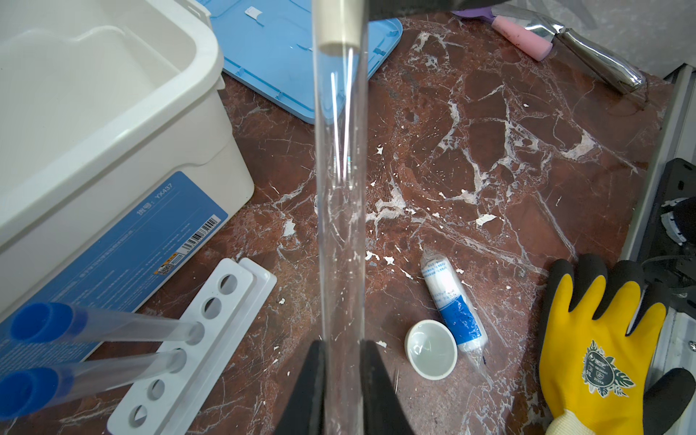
In the real world, how wide is the small white cup, in centimeters? Digits only.
Answer: 4.5
Can you tell how far the small white cup is from the camera, in centimeters? Digits only.
Answer: 23.5
